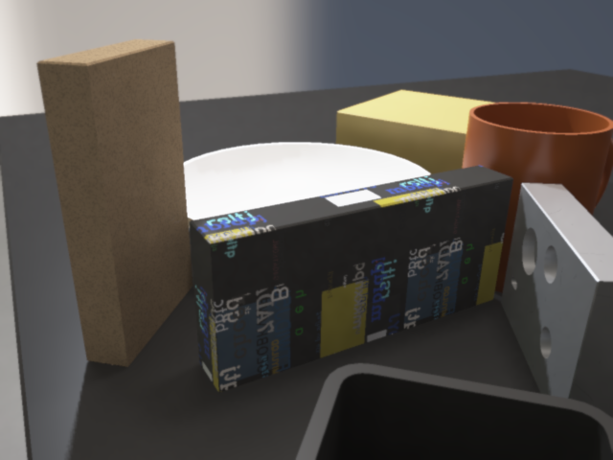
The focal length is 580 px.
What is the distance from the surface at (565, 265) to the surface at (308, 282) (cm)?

11 centimetres

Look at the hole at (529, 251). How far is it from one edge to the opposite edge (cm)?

2 centimetres

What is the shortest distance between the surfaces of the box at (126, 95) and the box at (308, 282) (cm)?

3 centimetres

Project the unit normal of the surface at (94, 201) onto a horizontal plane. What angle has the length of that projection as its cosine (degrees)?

0°

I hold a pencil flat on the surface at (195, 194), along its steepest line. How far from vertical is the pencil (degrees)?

45°

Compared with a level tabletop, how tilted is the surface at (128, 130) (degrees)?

90°

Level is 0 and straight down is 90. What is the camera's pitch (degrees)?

24°

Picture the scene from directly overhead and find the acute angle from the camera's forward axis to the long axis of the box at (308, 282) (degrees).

60°

